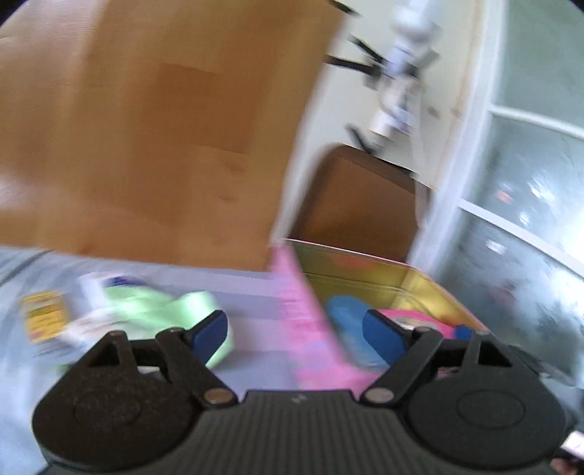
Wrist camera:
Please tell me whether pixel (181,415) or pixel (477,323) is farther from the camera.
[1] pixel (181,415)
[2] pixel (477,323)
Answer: [2] pixel (477,323)
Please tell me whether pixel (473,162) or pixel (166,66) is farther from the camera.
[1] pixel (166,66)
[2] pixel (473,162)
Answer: [2] pixel (473,162)
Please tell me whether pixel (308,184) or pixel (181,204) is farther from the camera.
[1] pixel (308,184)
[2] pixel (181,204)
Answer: [1] pixel (308,184)
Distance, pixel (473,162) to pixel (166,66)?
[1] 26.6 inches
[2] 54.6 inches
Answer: [1] 26.6 inches
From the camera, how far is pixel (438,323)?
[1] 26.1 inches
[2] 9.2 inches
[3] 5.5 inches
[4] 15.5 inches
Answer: [4] 15.5 inches
